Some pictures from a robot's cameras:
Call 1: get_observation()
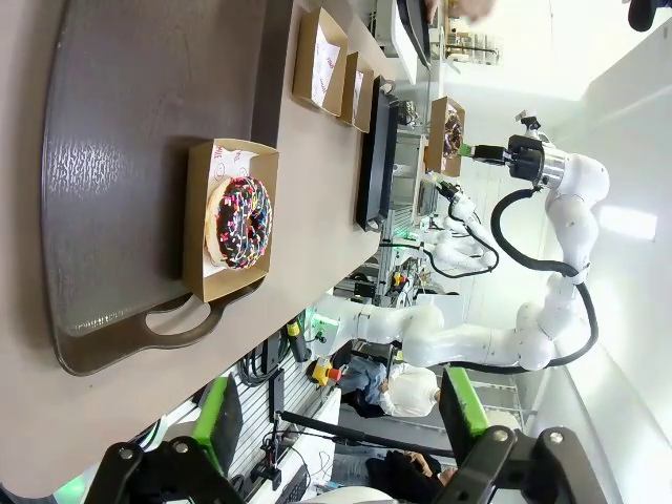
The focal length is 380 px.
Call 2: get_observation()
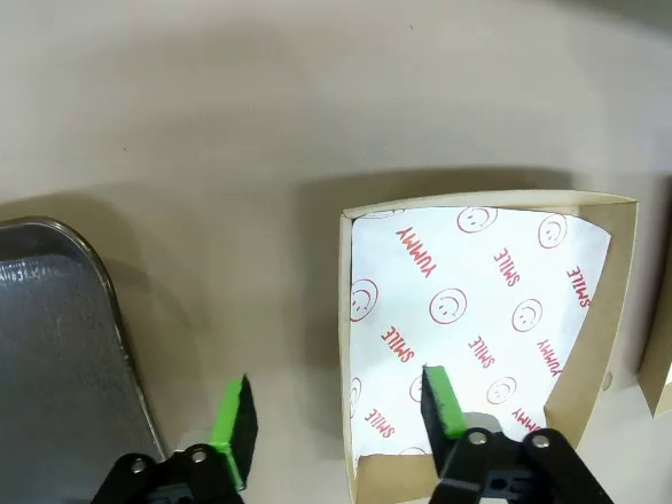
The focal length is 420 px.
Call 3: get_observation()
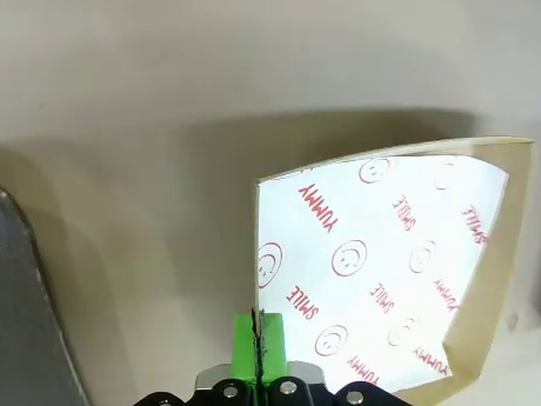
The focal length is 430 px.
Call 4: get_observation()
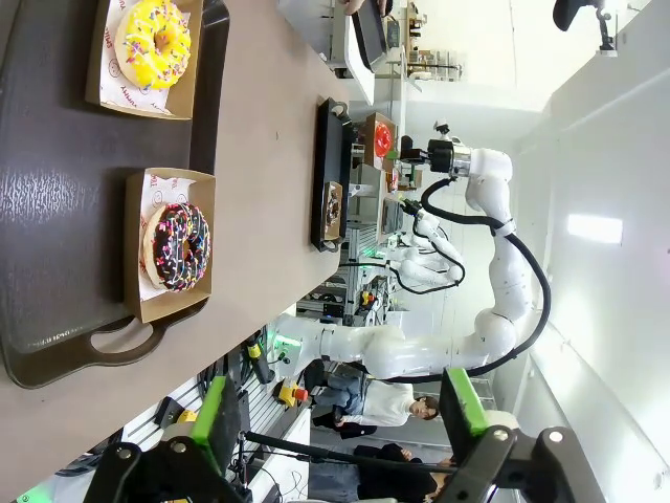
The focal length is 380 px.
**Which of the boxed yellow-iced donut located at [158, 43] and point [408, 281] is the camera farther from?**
Point [408, 281] is farther.

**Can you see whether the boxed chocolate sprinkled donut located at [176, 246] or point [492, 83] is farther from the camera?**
I'd go with point [492, 83].

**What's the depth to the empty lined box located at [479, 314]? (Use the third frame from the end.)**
18 cm.

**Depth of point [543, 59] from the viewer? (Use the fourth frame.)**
Roughly 378 cm.

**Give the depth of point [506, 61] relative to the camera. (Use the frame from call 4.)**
The depth is 399 cm.

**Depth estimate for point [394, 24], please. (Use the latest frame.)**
I'd estimate 364 cm.

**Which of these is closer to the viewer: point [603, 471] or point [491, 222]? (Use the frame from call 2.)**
Going with point [491, 222].

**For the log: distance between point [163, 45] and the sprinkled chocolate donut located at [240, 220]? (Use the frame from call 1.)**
About 17 cm, straight-line.

